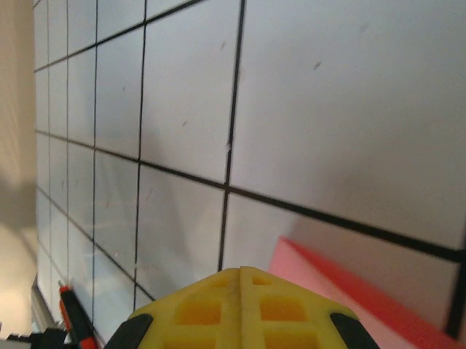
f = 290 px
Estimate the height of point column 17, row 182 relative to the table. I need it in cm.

Its height is 2.2 cm.

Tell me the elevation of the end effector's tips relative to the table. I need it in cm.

The drop is 3.7 cm.

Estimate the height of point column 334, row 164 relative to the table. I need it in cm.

Its height is 0.0 cm.

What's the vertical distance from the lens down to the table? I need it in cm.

It's 10.1 cm up.

